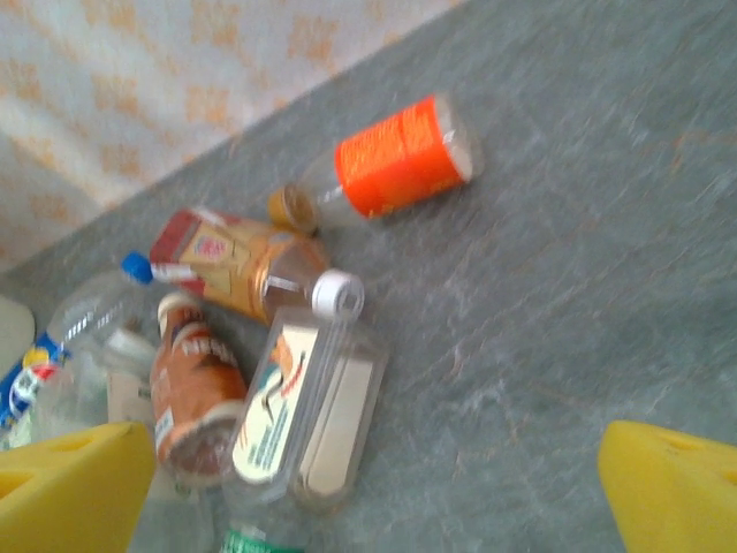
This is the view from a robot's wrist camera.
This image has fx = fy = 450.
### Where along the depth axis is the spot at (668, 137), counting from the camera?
I'd say 0.257 metres.

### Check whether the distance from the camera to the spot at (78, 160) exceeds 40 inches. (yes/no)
no

